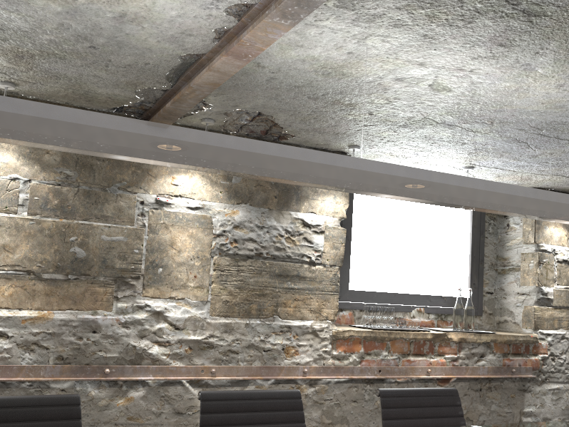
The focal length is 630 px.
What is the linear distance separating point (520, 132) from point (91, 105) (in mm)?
2182

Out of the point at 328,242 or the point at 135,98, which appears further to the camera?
the point at 328,242

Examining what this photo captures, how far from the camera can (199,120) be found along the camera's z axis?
338 cm

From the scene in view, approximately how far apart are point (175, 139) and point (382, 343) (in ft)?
8.08

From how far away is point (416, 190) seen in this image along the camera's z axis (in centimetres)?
225

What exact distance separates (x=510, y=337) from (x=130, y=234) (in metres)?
2.70

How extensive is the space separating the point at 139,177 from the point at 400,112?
55.1 inches

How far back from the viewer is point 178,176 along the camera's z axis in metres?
3.46

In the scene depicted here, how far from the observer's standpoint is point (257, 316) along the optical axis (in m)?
3.58

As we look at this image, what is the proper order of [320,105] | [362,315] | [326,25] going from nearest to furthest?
[326,25]
[320,105]
[362,315]

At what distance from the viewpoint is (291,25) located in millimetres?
1902

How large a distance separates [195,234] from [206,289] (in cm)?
31

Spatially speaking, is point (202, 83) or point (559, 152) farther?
point (559, 152)

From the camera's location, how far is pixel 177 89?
9.36ft

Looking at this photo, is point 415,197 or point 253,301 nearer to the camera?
point 415,197

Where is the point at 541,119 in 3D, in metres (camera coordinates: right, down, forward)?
(1.21, -0.44, 2.96)

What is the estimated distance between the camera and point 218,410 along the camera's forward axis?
2622 mm

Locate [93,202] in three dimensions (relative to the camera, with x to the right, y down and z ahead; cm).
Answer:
(-98, -5, 326)

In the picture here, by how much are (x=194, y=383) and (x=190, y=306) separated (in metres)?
0.41

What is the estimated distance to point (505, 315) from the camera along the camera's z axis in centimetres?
474

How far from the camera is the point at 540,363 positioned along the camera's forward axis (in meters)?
4.45

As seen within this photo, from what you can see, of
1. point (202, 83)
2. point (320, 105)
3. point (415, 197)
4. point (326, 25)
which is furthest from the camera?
point (320, 105)

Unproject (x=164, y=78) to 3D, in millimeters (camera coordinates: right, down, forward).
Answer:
(-516, -579, 2748)
